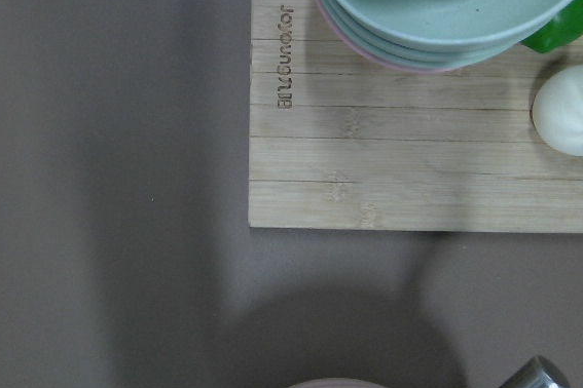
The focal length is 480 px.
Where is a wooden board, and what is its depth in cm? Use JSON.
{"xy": [380, 149], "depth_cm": 33.6}
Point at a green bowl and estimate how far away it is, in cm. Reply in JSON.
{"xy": [417, 8], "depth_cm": 27.3}
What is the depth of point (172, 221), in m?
0.349
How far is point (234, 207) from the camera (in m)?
0.347
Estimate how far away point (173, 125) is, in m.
0.345
